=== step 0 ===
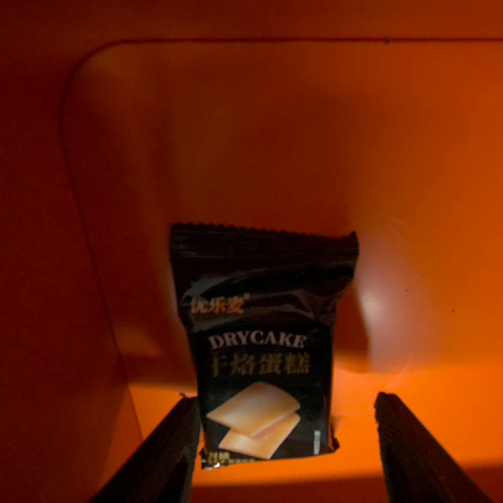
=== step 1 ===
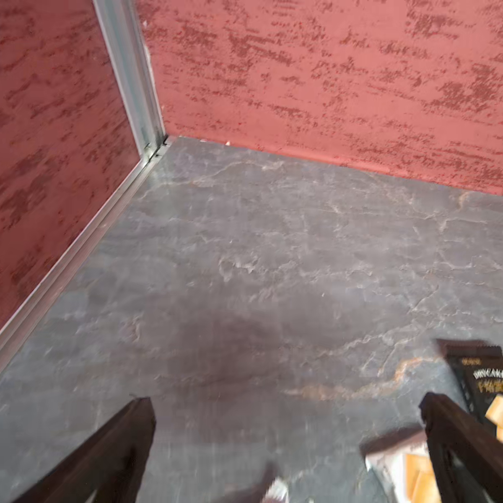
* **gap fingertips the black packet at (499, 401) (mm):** 214
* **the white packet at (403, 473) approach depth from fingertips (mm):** 40
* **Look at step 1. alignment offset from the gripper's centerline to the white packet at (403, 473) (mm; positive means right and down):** [+75, +116]
